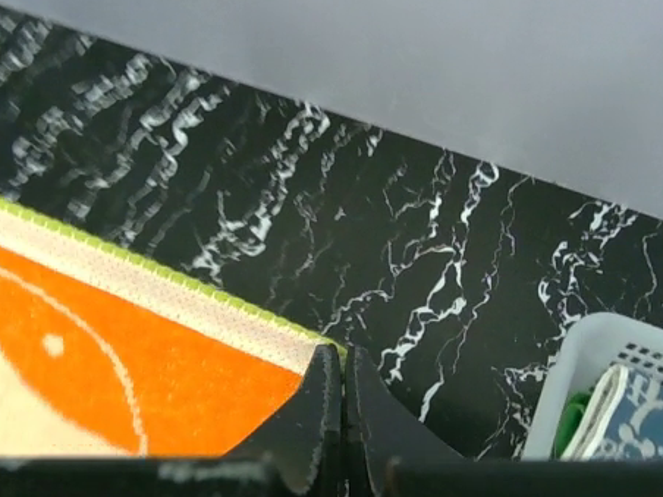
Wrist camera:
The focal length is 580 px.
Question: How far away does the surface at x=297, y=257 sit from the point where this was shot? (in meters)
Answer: About 0.597 meters

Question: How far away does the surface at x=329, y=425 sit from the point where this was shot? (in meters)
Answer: About 0.092 meters

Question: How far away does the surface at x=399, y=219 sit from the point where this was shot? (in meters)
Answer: About 0.618 meters

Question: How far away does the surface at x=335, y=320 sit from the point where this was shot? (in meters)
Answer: About 0.560 meters

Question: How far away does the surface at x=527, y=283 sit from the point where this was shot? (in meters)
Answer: About 0.573 meters

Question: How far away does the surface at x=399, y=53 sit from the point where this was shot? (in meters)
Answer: About 0.589 meters

